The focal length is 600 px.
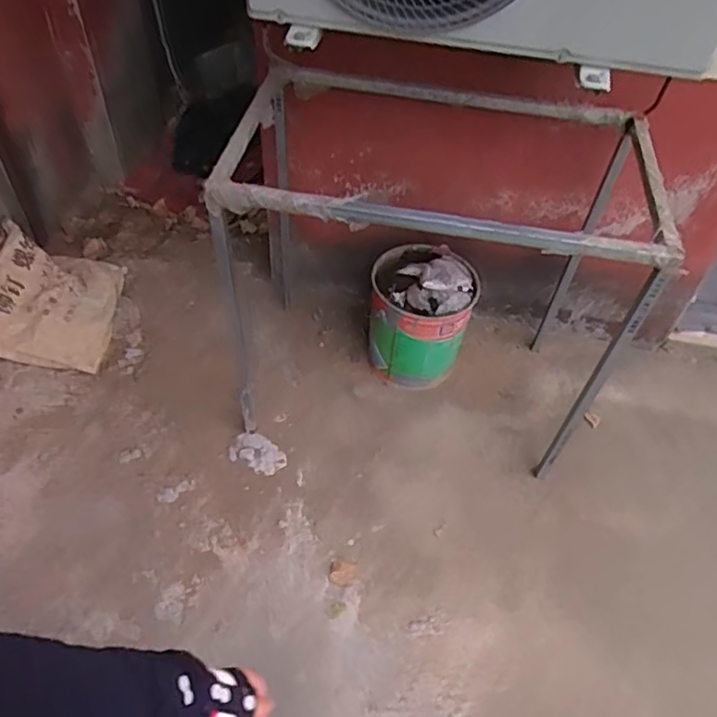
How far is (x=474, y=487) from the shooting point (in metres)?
1.625

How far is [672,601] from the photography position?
1.410m

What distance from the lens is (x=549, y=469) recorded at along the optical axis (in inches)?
63.94

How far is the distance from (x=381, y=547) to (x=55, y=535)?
2.696 ft

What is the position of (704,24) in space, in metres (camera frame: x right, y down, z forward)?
(0.569, -0.549, 0.992)

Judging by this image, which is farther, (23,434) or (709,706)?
(23,434)

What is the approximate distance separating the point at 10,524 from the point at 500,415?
1383 mm

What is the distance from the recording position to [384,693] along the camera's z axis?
1.304 meters

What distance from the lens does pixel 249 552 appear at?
1.495 m

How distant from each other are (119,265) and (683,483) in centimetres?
195.7

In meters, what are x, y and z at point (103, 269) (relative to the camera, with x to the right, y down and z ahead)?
(-0.908, -0.318, 2.147)

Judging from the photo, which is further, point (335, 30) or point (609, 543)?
point (609, 543)

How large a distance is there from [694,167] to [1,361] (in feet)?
6.753

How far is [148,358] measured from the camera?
1962mm

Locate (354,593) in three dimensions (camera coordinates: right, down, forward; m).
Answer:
(-0.010, 0.560, 1.439)

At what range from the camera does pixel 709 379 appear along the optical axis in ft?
6.352

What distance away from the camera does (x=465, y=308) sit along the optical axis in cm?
166.5

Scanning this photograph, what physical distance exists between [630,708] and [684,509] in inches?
21.09

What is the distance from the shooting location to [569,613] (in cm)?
140.7

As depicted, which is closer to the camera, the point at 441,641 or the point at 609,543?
the point at 441,641

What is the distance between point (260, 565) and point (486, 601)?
1.805 ft

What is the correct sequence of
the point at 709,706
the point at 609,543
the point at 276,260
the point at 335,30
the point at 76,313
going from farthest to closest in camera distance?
the point at 276,260
the point at 76,313
the point at 609,543
the point at 709,706
the point at 335,30

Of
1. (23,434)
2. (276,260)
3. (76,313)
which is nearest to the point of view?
(23,434)
